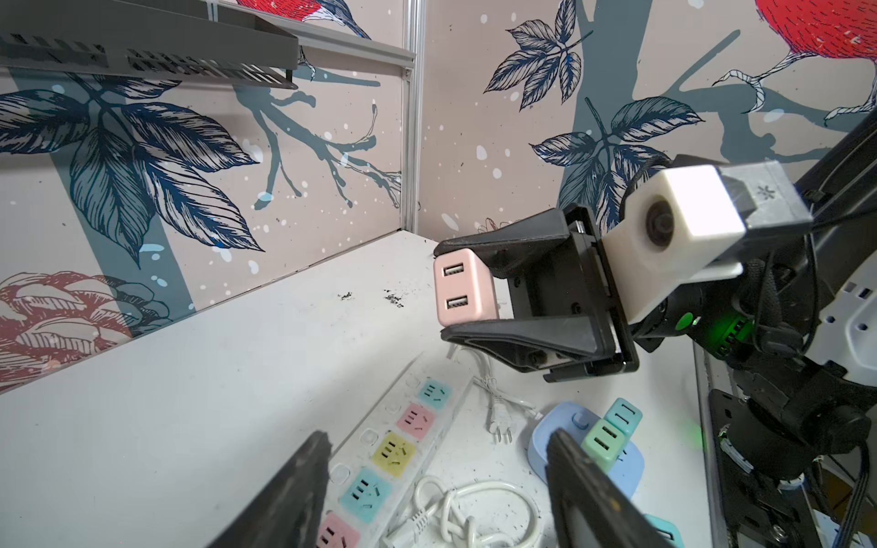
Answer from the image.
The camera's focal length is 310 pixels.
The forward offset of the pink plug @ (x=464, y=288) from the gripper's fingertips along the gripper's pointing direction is 3.3 in.
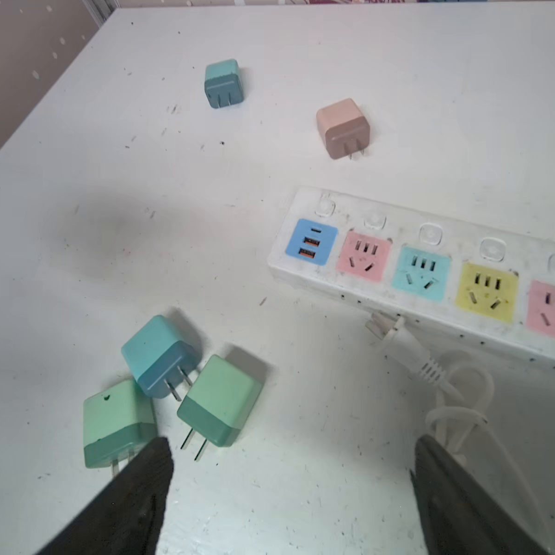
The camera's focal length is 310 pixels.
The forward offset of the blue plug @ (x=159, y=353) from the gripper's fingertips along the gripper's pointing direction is 4.8 in.
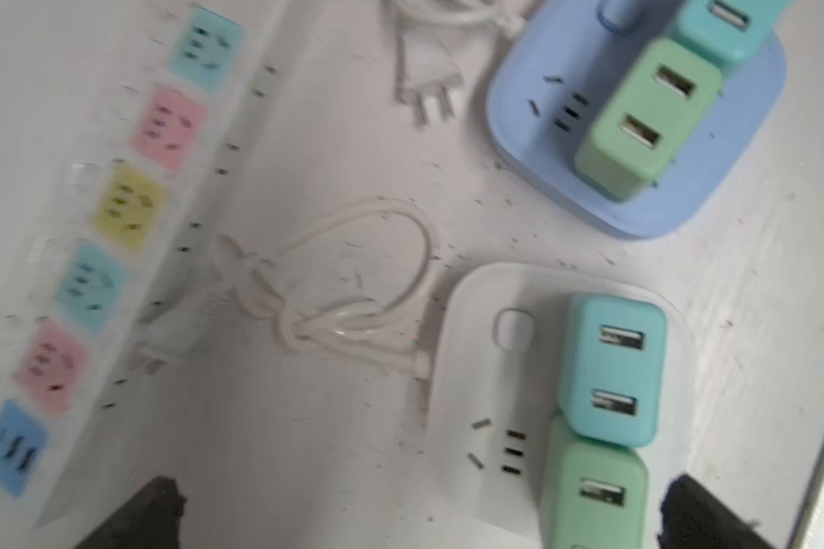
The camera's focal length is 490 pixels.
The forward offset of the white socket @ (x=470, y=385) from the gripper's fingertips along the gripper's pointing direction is 3.7 in.
